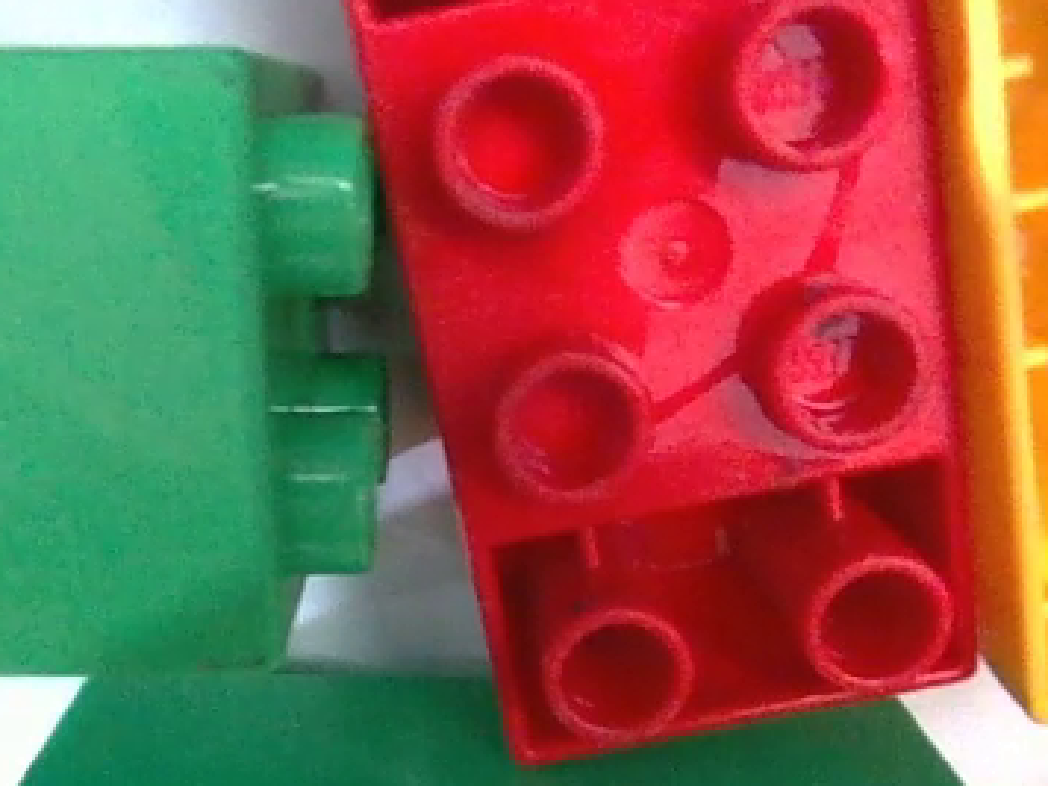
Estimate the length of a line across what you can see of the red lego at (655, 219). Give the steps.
Actual size ≈ 3.1 cm
Edge pixels: (406, 269), (935, 165)
Size in pixels = sqrt((935 - 406)^2 + (269 - 165)^2) = 539 px
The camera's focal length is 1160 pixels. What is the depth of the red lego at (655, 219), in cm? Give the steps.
Depth = focal length * actual size / size in pixels = 1160 * 3.1 / 539 = 6.7 cm
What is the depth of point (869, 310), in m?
0.07
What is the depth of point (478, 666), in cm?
9.6
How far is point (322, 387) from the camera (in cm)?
6.8
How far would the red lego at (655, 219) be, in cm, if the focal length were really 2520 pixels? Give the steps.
Depth = focal length * actual size / size in pixels = 2520 * 3.1 / 539 = 14.5 cm
